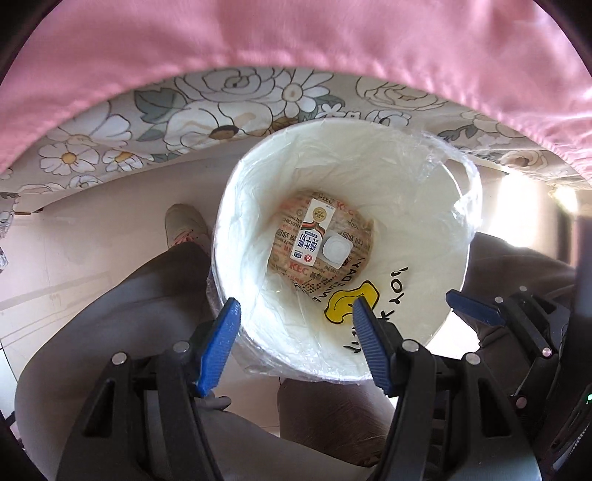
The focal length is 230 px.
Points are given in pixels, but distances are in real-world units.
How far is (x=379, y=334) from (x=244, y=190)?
0.159 metres

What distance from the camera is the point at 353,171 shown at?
268mm

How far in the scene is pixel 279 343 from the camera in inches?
7.64

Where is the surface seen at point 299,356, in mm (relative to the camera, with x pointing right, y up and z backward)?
(0, -102, -192)

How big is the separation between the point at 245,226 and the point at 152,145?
0.394 ft

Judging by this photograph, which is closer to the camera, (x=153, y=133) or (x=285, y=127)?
(x=153, y=133)

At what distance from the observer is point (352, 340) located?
0.824 ft

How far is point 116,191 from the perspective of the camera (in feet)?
1.605

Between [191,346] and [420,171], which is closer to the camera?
[191,346]

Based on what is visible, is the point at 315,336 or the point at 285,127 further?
the point at 315,336

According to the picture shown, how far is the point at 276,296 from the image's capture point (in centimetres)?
29.2

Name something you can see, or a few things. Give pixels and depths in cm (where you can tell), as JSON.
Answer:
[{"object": "yogurt cup", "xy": [336, 252], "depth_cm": 41.6}, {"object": "pink bedspread", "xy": [296, 33]}, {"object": "printed KFC wrapper", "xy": [286, 241], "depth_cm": 42.4}, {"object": "milk carton", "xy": [310, 236], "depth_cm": 41.8}, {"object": "white trash bin", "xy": [440, 207], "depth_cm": 20.1}]

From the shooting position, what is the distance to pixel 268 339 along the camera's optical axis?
0.607ft

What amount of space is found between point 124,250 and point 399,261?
677 mm

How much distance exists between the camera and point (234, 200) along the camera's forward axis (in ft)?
0.562

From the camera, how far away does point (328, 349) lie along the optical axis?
0.224 metres

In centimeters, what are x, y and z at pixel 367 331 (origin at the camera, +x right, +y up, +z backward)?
(3.1, -3.9, -9.5)

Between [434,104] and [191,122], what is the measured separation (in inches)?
6.98
